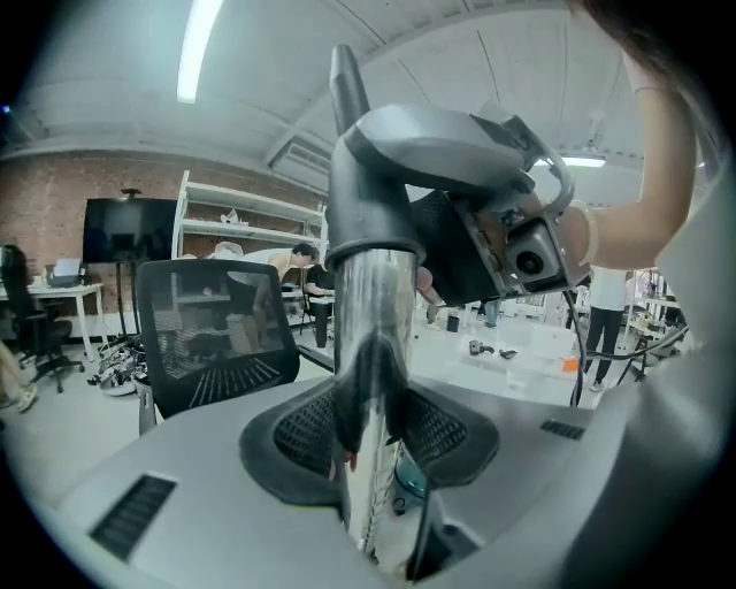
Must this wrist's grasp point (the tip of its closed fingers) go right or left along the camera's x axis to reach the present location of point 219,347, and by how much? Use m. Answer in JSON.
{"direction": "left", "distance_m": 0.477}

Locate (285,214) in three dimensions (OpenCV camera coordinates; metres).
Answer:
(-1.395, -1.345, 2.701)

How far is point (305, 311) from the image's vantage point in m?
2.394

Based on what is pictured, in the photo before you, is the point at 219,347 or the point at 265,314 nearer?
the point at 219,347

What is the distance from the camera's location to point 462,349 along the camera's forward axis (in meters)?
1.407

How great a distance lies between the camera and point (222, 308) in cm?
48.4

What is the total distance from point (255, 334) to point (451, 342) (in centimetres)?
297.6

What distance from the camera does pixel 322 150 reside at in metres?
2.343

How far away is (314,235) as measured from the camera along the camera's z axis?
3341 millimetres

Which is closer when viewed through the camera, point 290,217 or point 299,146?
point 299,146

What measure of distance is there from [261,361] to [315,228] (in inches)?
128.99

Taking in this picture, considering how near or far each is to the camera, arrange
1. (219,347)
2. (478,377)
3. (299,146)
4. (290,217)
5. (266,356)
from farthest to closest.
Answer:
1. (290,217)
2. (299,146)
3. (478,377)
4. (266,356)
5. (219,347)

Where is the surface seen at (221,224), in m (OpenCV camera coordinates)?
(-1.758, -0.822, 1.676)

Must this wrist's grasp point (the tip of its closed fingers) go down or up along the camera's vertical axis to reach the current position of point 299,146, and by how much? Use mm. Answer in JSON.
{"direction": "up", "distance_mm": 2211}

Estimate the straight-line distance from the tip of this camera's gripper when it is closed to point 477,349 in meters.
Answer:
1.480

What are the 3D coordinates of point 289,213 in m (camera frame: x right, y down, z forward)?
(-1.305, -1.333, 2.647)

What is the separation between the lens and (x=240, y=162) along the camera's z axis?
2041 millimetres

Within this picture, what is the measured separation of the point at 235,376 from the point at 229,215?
8.011ft

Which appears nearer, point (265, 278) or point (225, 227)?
point (265, 278)

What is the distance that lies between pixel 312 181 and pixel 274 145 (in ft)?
3.165

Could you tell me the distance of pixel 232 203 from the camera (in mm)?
2006

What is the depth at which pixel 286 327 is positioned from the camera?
0.642 m

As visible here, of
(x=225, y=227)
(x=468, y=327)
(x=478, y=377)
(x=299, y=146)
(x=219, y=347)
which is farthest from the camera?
(x=468, y=327)

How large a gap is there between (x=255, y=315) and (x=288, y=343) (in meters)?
0.159

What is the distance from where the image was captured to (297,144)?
200.9 centimetres

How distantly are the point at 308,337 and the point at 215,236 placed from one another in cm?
208.9

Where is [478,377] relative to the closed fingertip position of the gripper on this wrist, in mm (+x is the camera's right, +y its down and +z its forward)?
(919, 654, 1116)
